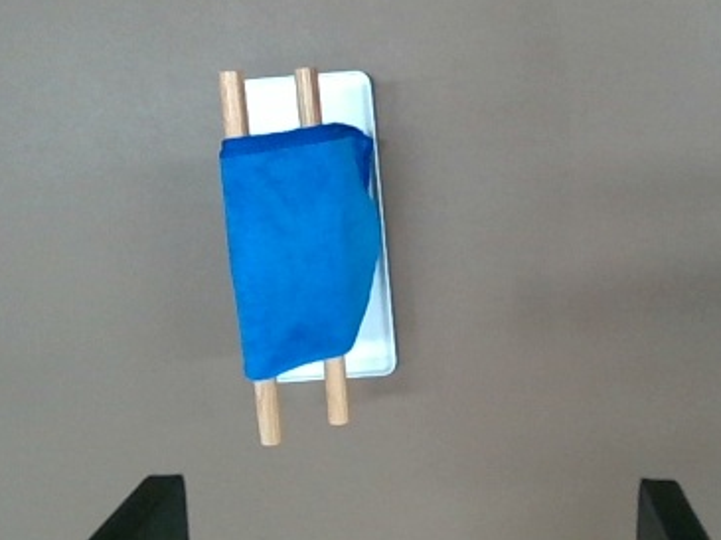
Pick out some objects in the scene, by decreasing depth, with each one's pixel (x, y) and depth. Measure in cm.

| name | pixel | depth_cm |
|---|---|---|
| white plastic tray | [346, 95] | 58.6 |
| wooden stick | [307, 78] | 48.6 |
| blue cloth | [303, 218] | 48.4 |
| wooden stick | [232, 84] | 46.0 |

